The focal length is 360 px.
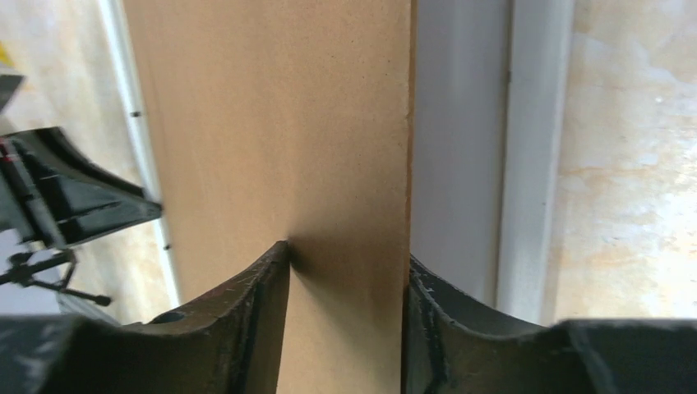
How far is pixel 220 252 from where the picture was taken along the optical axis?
231 mm

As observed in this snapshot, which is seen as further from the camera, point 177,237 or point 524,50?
point 177,237

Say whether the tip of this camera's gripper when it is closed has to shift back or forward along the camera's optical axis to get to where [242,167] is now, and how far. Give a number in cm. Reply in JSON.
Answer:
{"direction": "forward", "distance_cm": 2.7}

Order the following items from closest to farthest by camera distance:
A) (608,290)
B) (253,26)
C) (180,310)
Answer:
(180,310)
(253,26)
(608,290)

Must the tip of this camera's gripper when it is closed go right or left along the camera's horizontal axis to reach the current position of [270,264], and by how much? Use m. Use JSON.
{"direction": "left", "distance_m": 0.021}

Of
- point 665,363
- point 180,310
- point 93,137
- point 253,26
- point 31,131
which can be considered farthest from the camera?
point 93,137

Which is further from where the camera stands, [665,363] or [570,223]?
[570,223]

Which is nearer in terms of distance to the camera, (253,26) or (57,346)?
(57,346)

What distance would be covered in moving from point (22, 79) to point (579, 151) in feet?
1.305

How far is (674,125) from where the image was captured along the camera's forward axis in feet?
0.443

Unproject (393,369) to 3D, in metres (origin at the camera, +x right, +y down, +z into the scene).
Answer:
(0.015, 0.058, 0.119)

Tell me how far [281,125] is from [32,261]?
0.607m

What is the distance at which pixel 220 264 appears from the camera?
0.237 meters

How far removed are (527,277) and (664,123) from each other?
0.089m

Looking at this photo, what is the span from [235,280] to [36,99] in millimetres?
620

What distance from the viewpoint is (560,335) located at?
3.6cm

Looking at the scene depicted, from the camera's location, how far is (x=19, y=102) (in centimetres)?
56.1

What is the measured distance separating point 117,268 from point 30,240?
248 millimetres

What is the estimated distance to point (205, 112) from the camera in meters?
0.201

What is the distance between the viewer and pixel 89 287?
62.0cm

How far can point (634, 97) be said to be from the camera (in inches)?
5.48

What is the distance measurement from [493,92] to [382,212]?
100mm

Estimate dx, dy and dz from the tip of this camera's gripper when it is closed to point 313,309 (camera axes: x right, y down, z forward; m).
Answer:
(-0.011, 0.026, 0.001)

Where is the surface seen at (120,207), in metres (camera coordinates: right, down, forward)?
(-0.207, 0.007, 0.319)

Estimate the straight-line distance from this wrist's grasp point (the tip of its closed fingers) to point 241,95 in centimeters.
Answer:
8.2

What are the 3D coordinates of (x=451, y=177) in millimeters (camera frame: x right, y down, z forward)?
(55, -12, 191)

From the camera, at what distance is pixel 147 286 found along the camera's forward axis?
0.472 metres
